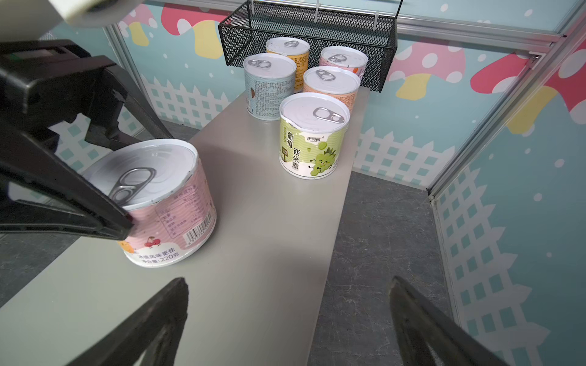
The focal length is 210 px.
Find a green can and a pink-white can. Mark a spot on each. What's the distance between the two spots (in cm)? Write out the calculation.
Green can: pixel (314, 115), depth ≈ 21.5 cm
Pink-white can: pixel (149, 176), depth ≈ 13.7 cm
Difference across the image ≈ 13.4 cm
Depth difference = 21.5 − 13.7 = 7.8 cm
Distance = √(difference across the image² + depth difference²) = √(13.4² + 7.8²) = 15.5 cm
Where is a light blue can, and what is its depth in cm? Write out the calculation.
Position in the image: (269, 69)
Edge pixels: (269, 53), (269, 120)
Size in pixels = 120 − 53 = 67 px
Real size ≈ 9.4 cm
Distance = focal length × real size / size in pixels = 210 × 9.4 / 67 = 29.5 cm
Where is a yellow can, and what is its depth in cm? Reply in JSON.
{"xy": [291, 47], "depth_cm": 34.3}
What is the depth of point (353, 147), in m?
0.280
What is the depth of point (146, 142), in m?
0.159
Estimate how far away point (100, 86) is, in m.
0.158
